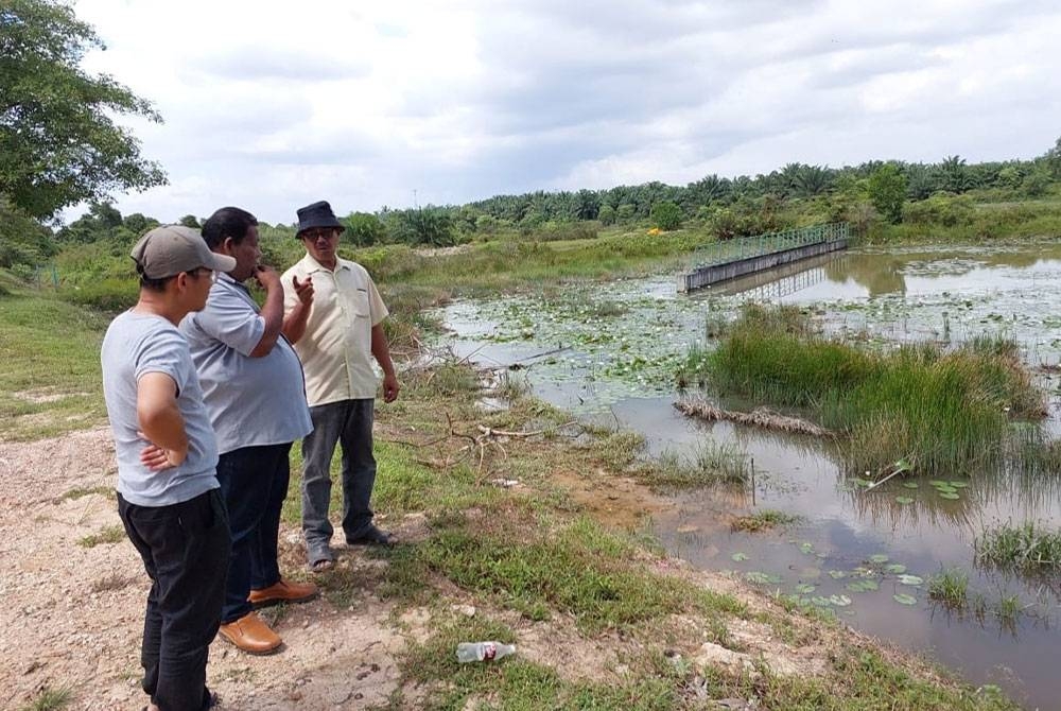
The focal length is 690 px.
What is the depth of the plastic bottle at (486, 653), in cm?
265.2
